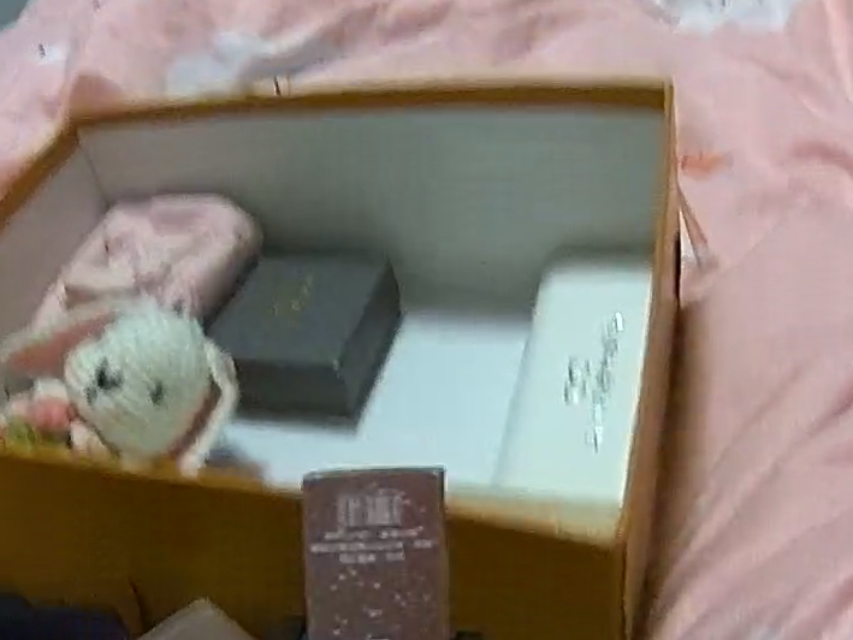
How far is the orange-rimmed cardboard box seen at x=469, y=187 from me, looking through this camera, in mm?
Looks like 387 mm.
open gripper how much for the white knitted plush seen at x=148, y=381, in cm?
Looks like 5.7 cm.
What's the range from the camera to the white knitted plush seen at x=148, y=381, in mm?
About 331 mm.
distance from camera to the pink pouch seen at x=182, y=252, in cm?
I'd estimate 41.2 cm.
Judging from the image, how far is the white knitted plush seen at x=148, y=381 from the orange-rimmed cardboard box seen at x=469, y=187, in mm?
It's about 164 mm.
